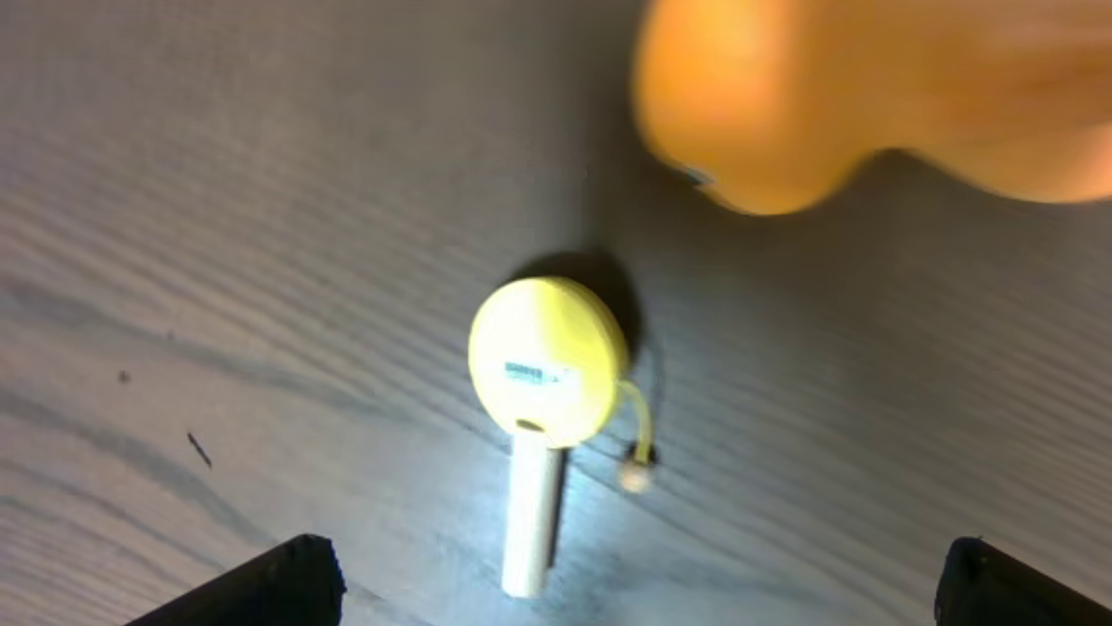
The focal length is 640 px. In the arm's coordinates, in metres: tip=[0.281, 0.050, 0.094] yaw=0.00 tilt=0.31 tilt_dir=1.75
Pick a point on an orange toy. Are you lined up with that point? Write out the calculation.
Orange toy: pixel (1068, 96)
Spot straight below the gripper: (645, 403)
Offset right in the image ≈ 0.077 m
Offset up in the image ≈ 0.077 m
Image right, in the arm's axes = (cos(yaw), sin(yaw)) = (cos(0.00), sin(0.00)) = (1.000, 0.000)
Image up, in the arm's axes = (-sin(yaw), cos(yaw)) = (0.000, 1.000)
Move = offset right · image right + offset up · image up = 0.077 · (1.000, 0.000) + 0.077 · (0.000, 1.000) = (0.077, 0.077) m
Target = tip + move = (0.281, 0.050) + (0.077, 0.077) = (0.358, 0.127) m
Length of the move = √(0.077² + 0.077²) = 0.109 m
Lined up (within 0.02 m)? 0.109 ≥ 0.02, so no
